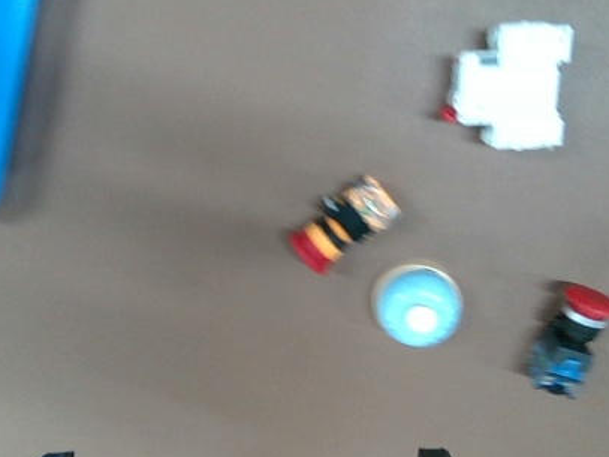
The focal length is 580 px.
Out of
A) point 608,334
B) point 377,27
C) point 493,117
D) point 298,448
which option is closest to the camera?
point 493,117

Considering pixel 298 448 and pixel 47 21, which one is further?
pixel 298 448

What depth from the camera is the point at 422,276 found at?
16.82 inches

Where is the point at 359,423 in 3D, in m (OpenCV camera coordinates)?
(0.047, 0.165, 0.487)

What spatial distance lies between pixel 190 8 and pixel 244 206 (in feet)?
0.485

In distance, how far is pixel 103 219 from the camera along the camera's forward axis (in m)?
0.462

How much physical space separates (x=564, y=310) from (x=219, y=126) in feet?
0.936

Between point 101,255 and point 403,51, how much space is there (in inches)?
11.15

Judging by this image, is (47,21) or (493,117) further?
(47,21)

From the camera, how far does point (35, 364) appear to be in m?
0.503

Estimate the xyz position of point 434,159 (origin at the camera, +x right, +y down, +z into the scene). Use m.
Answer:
(0.094, -0.050, 0.427)

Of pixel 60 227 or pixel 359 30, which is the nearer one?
pixel 359 30

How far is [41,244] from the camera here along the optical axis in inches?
18.61

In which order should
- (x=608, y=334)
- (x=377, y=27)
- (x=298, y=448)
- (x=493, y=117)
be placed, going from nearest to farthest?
(x=493, y=117) → (x=377, y=27) → (x=608, y=334) → (x=298, y=448)

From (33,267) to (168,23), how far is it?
0.756 feet

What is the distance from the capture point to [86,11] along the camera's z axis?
42.2 cm

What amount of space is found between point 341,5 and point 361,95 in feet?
0.204

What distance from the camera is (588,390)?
0.460 m

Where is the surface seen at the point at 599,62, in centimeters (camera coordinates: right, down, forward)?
(19.9, -11.2, 40.0)

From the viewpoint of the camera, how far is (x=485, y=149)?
422 millimetres

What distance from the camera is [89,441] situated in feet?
1.700

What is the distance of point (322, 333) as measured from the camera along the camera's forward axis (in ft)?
1.540

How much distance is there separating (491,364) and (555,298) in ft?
0.235
